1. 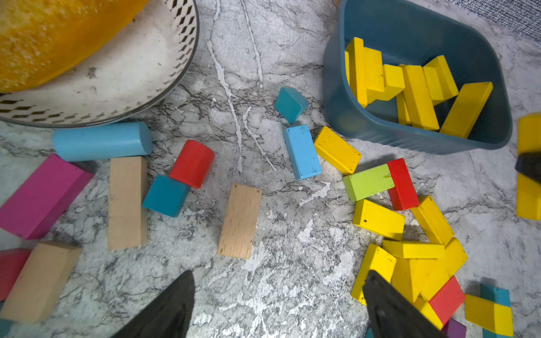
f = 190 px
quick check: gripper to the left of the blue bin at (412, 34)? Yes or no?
Yes
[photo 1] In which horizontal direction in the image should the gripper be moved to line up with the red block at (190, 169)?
Left
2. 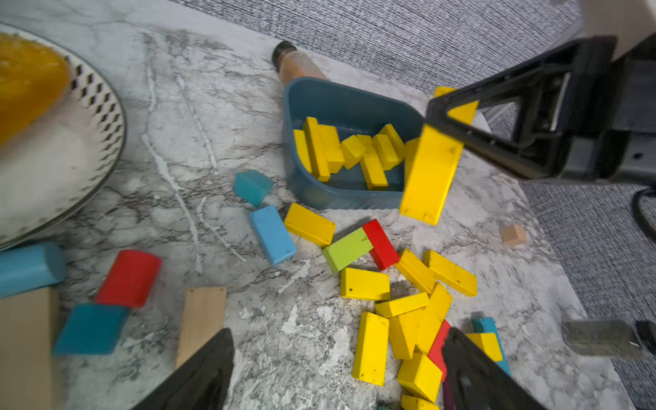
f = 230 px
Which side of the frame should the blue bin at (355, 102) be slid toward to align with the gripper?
Left
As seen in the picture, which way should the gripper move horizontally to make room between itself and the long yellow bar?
Left
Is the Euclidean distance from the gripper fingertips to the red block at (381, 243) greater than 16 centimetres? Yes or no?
Yes
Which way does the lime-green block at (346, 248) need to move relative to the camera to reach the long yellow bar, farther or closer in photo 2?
Closer
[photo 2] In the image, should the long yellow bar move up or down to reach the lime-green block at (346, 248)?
Down
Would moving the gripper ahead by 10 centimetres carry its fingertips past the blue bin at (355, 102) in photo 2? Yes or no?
No
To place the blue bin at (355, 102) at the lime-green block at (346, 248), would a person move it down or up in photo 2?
Down
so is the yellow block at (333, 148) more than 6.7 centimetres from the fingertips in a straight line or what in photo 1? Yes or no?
Yes
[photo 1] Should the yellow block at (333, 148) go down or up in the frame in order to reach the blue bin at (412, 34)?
Up
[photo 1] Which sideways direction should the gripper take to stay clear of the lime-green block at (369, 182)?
Left
